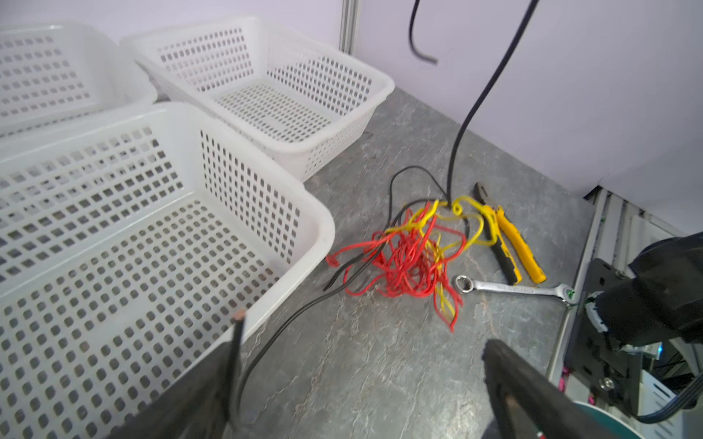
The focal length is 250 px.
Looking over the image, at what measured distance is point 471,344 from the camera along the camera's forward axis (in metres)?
0.281

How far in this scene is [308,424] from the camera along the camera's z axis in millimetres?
217

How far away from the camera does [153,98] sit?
11.31 inches

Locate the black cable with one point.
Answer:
[463,126]

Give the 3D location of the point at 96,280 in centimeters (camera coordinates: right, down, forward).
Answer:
(-26.7, 6.2, 25.4)

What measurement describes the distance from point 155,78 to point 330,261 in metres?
0.336

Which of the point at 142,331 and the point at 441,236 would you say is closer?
the point at 142,331

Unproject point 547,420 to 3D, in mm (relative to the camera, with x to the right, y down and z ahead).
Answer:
(50, 50, 64)

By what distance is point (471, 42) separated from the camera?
0.543 metres

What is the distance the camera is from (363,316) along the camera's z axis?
0.280 metres

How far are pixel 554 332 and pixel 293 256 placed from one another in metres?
0.330

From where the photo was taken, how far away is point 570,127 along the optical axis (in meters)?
0.499

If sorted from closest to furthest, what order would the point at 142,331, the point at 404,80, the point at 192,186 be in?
the point at 142,331, the point at 192,186, the point at 404,80

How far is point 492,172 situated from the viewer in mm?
483

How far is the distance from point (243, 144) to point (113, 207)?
0.164 metres

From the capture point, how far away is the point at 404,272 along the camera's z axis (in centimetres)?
28.1

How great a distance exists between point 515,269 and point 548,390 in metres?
0.312

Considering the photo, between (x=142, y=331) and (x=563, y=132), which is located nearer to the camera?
(x=142, y=331)
